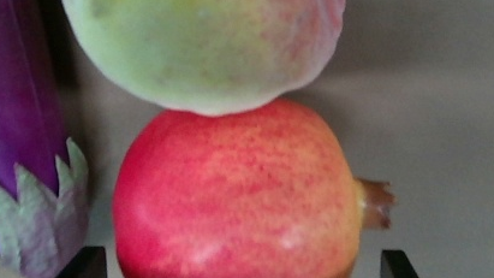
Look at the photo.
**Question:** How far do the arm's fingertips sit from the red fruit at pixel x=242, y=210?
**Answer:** 0.054m from the fingertips.

